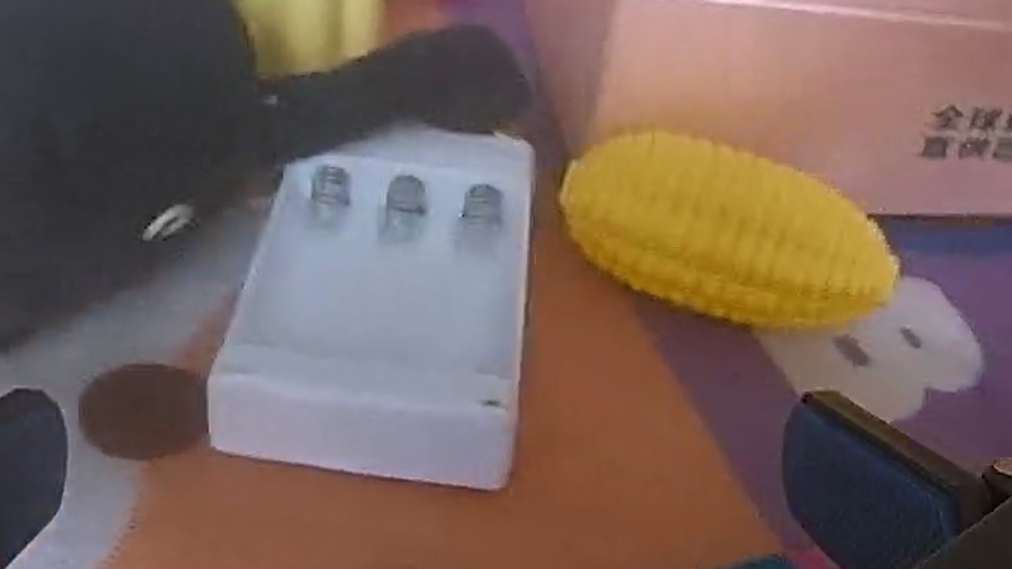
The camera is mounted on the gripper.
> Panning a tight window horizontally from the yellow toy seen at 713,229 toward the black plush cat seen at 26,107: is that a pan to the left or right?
left
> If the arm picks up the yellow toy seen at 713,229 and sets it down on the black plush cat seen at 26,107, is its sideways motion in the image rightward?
no
